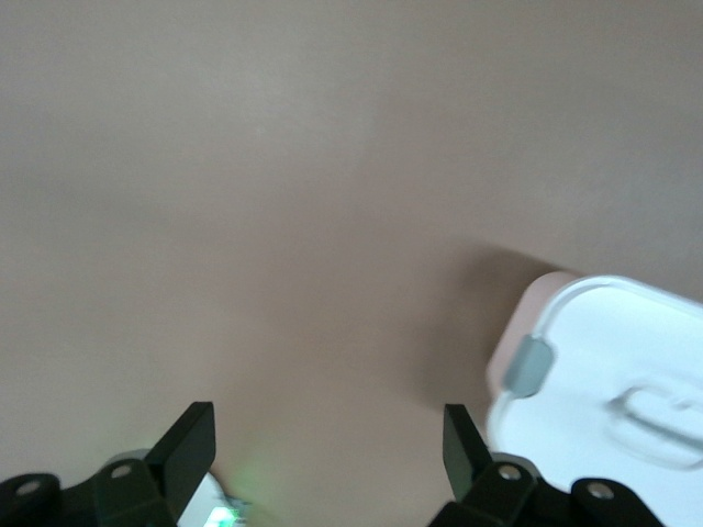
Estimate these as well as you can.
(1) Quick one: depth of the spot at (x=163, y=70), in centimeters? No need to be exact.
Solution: 55 cm.
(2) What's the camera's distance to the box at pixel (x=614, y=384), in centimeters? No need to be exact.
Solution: 44 cm.
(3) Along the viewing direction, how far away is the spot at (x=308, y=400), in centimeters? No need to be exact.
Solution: 63 cm.
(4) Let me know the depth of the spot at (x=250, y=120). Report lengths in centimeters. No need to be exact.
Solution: 56 cm.
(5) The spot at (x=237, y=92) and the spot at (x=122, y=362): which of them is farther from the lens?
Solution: The spot at (x=122, y=362).
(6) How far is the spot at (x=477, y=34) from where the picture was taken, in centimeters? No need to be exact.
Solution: 52 cm.
